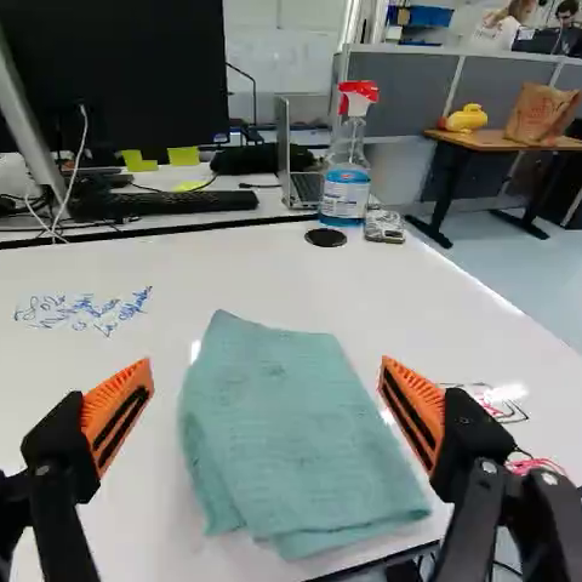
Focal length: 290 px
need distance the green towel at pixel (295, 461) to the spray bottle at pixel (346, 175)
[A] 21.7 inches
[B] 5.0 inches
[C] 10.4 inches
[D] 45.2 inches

A

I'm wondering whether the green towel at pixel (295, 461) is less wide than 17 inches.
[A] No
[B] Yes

B

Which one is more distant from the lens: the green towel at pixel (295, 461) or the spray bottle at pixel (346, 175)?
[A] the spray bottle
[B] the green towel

A

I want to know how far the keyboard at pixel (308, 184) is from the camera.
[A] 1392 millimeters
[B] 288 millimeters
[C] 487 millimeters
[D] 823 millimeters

D

